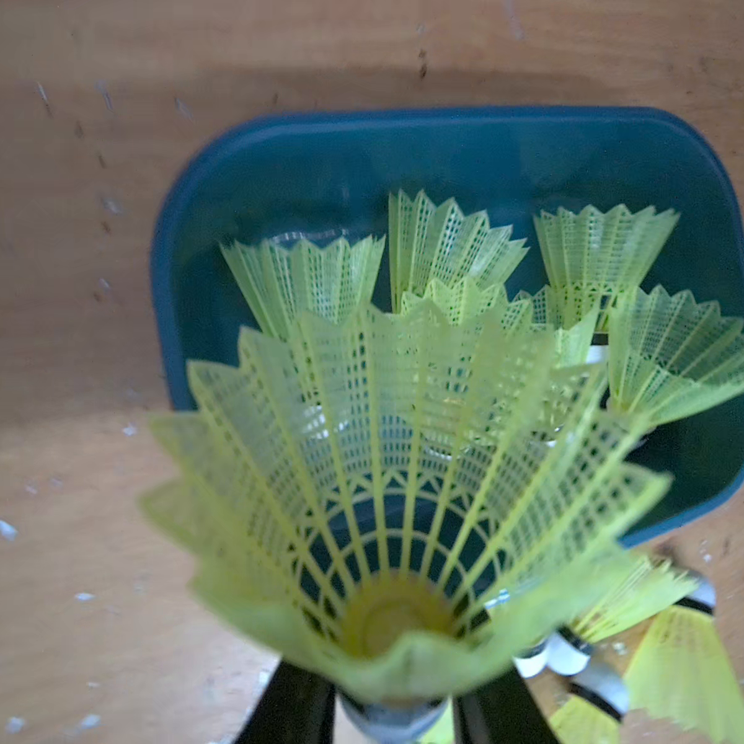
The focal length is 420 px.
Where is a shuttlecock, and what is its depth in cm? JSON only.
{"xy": [687, 360], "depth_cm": 18.4}
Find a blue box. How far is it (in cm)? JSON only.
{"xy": [307, 174], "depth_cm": 15.3}
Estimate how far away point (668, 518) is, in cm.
18.0
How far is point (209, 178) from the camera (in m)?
0.13
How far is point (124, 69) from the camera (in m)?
0.17
